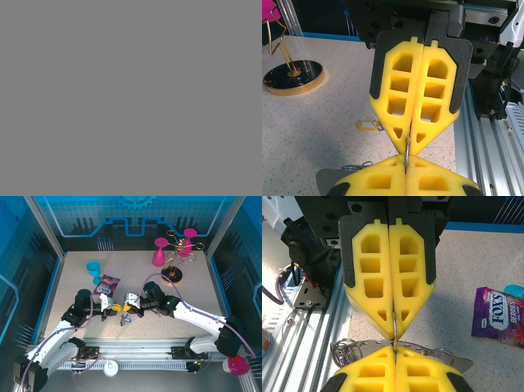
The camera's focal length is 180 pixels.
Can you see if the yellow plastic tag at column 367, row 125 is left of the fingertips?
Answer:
yes
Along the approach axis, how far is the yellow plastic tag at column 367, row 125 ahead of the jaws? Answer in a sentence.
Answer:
In the pointing direction, the distance still to close between the jaws and the yellow plastic tag at column 367, row 125 is 0.252 m.
